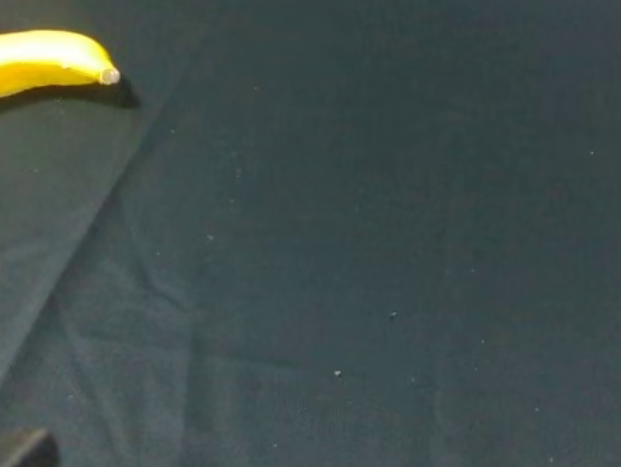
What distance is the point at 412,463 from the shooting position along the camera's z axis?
1.262 feet

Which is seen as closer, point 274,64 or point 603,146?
point 603,146

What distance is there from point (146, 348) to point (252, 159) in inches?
5.59

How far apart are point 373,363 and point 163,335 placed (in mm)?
108

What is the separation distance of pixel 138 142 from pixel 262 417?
0.699 ft

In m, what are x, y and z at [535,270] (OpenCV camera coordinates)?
(0.120, 0.020, 0.452)

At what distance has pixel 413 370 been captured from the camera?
1.366 ft

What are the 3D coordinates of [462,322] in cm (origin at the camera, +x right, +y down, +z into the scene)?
(7.8, 4.6, 43.3)

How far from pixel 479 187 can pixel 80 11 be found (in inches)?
13.02

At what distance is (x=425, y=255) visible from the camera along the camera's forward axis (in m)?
0.464

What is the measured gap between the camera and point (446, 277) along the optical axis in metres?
0.453

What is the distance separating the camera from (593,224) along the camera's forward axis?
1.544 ft

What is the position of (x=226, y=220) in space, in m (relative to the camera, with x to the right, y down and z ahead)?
(-0.048, -0.008, 0.491)

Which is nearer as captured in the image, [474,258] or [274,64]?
[474,258]

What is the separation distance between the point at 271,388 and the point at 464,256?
128 millimetres

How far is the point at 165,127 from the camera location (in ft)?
1.799

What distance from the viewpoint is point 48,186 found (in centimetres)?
52.0

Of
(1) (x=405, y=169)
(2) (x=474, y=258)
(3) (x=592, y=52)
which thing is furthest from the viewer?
(3) (x=592, y=52)

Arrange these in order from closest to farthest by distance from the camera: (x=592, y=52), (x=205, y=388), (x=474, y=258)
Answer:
(x=205, y=388) → (x=474, y=258) → (x=592, y=52)

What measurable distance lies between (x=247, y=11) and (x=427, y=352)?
1.037ft

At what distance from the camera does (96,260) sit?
47.8cm

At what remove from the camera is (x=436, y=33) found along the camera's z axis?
1.953ft
